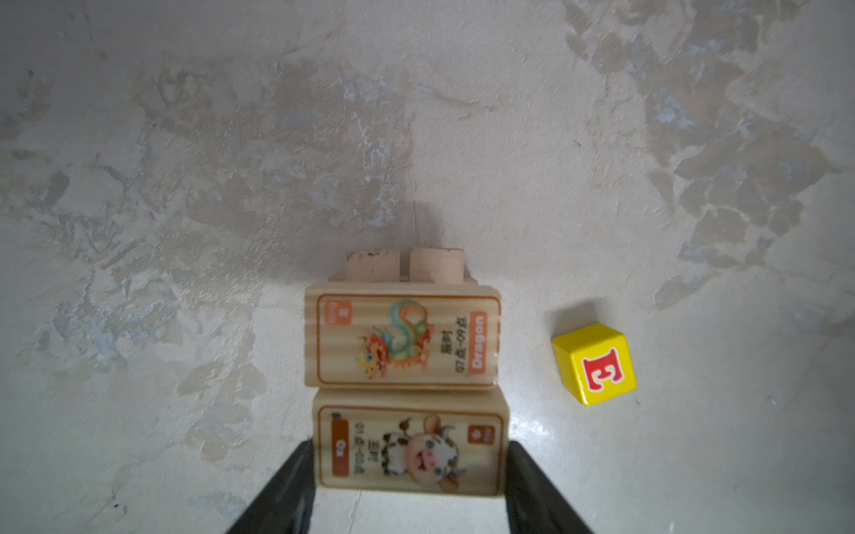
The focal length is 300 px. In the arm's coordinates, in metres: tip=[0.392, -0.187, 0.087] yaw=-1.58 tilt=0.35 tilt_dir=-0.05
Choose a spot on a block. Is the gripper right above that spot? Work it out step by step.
Block: at (592, 351)
Where the gripper would land: (408, 430)
Error right in the image ≈ 0.092 m
Error up in the image ≈ 0.001 m
Image right, in the arm's axes = (cos(yaw), sin(yaw)) = (cos(-1.58), sin(-1.58)) = (-0.009, -1.000)
Image up, in the arm's axes = (-sin(yaw), cos(yaw)) = (1.000, -0.009)
Move = error right * image right + error up * image up = 0.092 * (-0.009, -1.000) + 0.001 * (1.000, -0.009) = (0.000, -0.092) m
Target = tip + move = (0.392, -0.187) + (0.000, -0.092) = (0.392, -0.279) m
Distance to move = sqrt(0.000^2 + (-0.092)^2) = 0.092 m
Lined up (within 0.02 m)? 0.092 >= 0.02, so no
